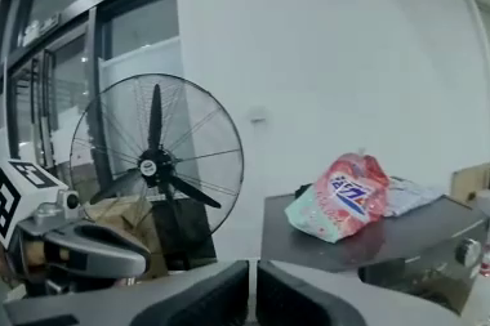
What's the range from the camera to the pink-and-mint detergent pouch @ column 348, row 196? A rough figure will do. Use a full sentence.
The distance from the camera to the pink-and-mint detergent pouch @ column 348, row 196 is 0.44 metres.
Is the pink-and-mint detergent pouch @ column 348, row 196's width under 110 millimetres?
no
